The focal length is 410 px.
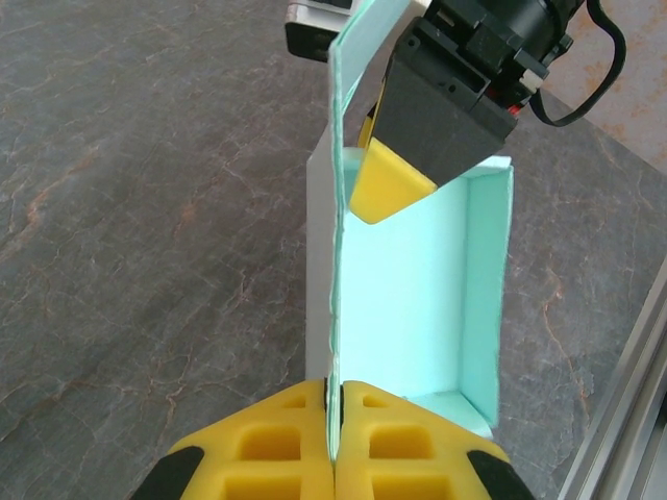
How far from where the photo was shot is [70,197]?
0.329 meters

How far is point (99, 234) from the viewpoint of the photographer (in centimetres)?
31.8

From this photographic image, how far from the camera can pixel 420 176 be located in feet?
0.562

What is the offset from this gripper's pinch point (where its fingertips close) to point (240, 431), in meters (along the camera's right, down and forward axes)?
(-0.016, -0.004, -0.025)

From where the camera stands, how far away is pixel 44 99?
14.74 inches

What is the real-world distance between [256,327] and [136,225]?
0.130 metres

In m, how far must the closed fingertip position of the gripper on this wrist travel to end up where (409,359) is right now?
0.150

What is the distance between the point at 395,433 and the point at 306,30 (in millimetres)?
205

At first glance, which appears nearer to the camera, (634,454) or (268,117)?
(634,454)

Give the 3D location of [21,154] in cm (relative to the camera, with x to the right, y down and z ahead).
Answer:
(-25.6, -8.0, 33.8)

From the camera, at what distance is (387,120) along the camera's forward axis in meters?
0.170

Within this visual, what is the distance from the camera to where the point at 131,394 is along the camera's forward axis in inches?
10.44

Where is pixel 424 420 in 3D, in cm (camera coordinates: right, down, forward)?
(1.7, 3.0, 7.1)

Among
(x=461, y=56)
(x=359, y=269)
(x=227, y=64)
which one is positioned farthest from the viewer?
(x=227, y=64)

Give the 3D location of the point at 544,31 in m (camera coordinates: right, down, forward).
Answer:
(0.106, -0.108, 0.200)

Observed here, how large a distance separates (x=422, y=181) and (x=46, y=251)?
0.281m

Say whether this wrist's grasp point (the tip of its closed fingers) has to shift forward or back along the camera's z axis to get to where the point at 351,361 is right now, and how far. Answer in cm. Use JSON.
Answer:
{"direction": "forward", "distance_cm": 13.2}

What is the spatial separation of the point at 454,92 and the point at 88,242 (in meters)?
0.283

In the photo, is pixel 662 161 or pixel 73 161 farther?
pixel 662 161

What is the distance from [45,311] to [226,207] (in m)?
0.155

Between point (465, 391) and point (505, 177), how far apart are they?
0.405ft

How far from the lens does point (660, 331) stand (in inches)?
16.01

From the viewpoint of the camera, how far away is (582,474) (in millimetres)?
311

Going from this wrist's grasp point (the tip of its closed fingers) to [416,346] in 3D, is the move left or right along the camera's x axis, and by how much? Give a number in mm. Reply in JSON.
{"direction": "right", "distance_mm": 49}

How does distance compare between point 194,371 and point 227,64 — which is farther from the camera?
point 227,64

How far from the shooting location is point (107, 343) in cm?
27.8

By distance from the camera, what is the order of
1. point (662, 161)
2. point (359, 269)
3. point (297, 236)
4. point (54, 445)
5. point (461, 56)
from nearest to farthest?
1. point (461, 56)
2. point (359, 269)
3. point (54, 445)
4. point (297, 236)
5. point (662, 161)
